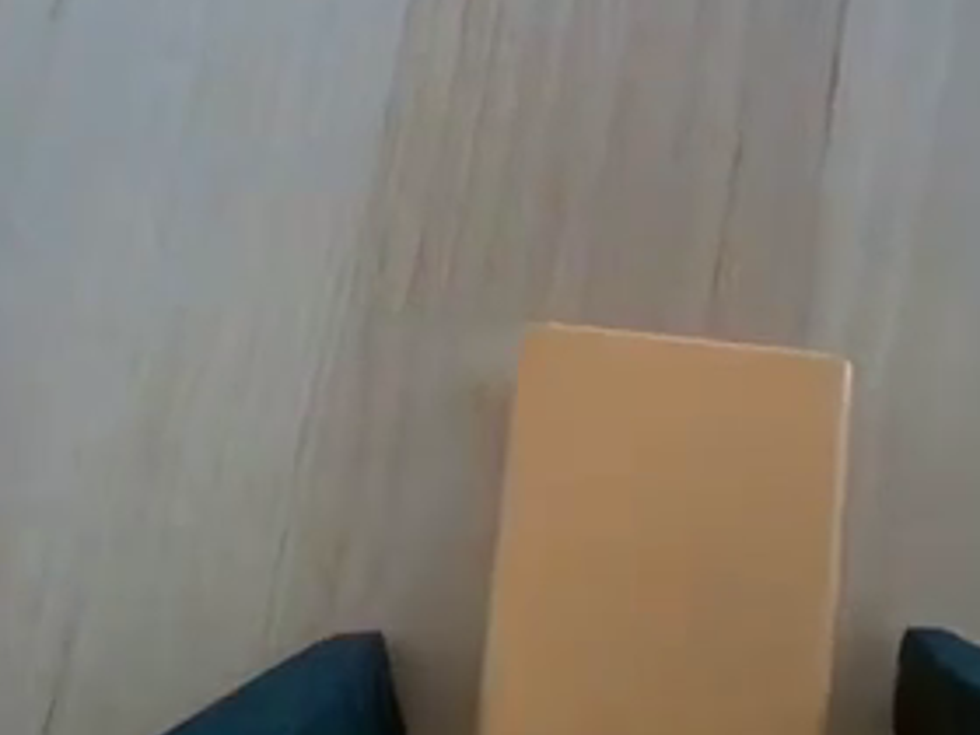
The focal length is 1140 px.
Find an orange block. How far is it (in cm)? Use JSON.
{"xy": [649, 680], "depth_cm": 9.3}
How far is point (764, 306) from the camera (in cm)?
11.5
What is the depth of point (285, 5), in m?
0.120
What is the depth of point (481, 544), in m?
0.112
